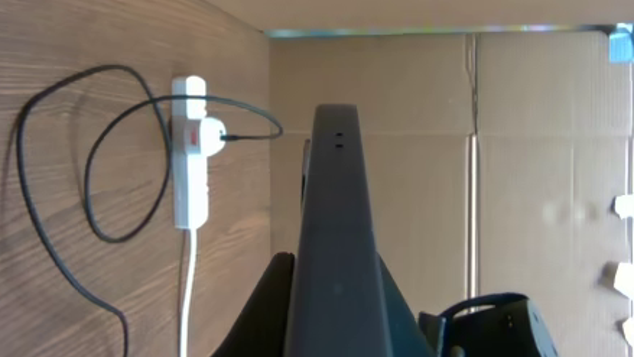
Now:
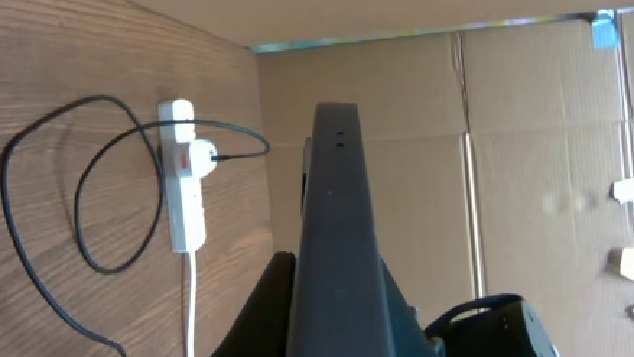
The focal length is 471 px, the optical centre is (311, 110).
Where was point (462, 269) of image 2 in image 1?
[457, 271]
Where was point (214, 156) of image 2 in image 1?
[223, 136]
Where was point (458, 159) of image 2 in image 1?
[462, 161]
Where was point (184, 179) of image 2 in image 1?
[191, 156]
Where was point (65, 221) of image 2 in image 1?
[75, 186]
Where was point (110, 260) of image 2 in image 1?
[115, 230]
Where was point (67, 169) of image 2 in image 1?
[80, 135]
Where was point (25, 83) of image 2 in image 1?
[46, 44]
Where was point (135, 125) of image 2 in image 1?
[148, 97]
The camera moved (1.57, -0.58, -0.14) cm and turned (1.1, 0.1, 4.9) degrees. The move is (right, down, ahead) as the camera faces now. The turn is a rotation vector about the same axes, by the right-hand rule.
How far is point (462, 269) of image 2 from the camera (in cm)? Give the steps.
In image 1: (457, 271)
Lens distortion: small
With the camera's turn undone = (457, 271) rotated by (-1.1, -0.1, -4.9) degrees = (471, 268)
Disparity in x = 471 - 462 = 9 px, too small to triangulate
Depth by eye ≈ 97.4 cm
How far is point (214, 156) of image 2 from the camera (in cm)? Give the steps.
In image 1: (223, 136)
Lens distortion: small
With the camera's turn undone = (223, 136) rotated by (-1.1, -0.1, -4.9) degrees = (225, 153)
Disparity in x = 225 - 214 = 11 px
Pixels from centre = 225 - 311 = -86 px
Depth = (focal length * move right - pixels from centre * move ahead) / disparity = (471 * 1.57 - (-86) * (-0.14)) / 11 = (739.47 - 12.04) / 11 = 727.43 / 11 = 66.1 cm
